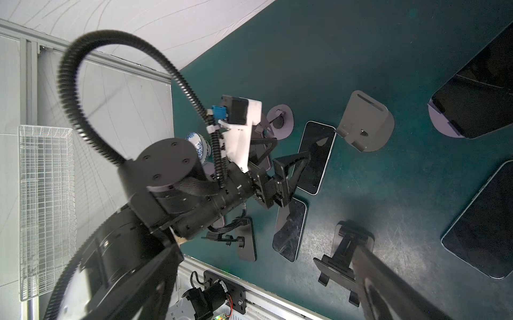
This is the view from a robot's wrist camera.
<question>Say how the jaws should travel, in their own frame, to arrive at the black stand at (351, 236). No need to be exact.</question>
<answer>Right: 166 mm, down: 191 mm and forward: 180 mm.</answer>
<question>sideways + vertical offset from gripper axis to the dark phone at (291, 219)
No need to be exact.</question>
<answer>Right: 68 mm and down: 240 mm.</answer>
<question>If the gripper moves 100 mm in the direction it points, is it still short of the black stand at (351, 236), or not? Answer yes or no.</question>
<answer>Yes.</answer>
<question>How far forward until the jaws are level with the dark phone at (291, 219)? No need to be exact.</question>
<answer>269 mm.</answer>
